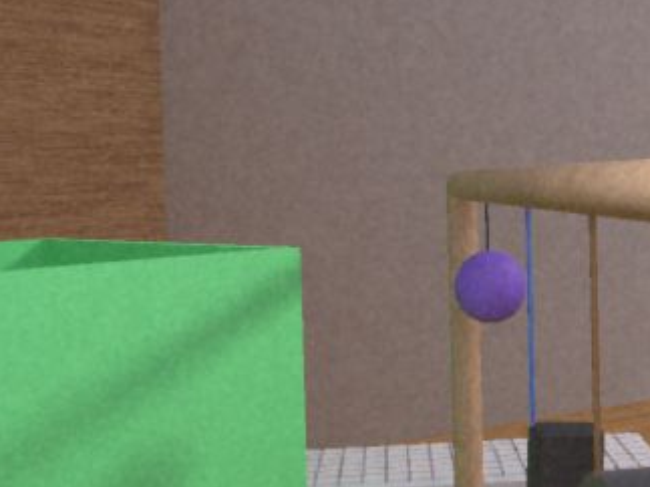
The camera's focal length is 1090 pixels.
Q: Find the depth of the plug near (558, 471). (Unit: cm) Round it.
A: 47 centimetres
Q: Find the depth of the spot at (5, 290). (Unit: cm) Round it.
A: 56 centimetres
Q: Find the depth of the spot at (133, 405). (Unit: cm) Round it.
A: 60 centimetres
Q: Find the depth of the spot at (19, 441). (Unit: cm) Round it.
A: 56 centimetres
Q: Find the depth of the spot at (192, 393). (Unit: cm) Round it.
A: 62 centimetres
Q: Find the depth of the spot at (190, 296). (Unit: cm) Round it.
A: 62 centimetres
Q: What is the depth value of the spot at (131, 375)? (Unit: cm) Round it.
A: 60 centimetres
